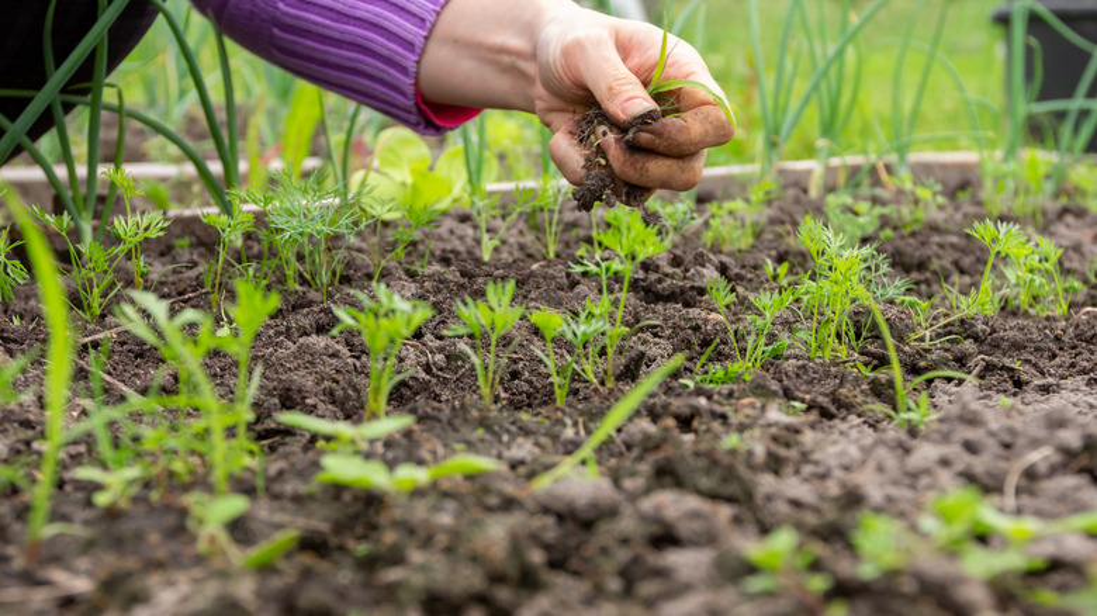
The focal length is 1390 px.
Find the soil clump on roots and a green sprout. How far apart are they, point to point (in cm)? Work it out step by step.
Soil clump on roots: pixel (601, 166), depth ≈ 65.8 cm
Green sprout: pixel (629, 258), depth ≈ 61.6 cm
Difference across the image ≈ 4.6 cm
Depth difference = 65.8 - 61.6 = 4.2 cm
Straight-line distance = √(difference across the image² + depth difference²) = √(4.6² + 4.2²) = 6.2 cm
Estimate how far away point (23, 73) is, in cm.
75.5
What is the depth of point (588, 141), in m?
0.664
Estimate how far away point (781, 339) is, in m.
0.649
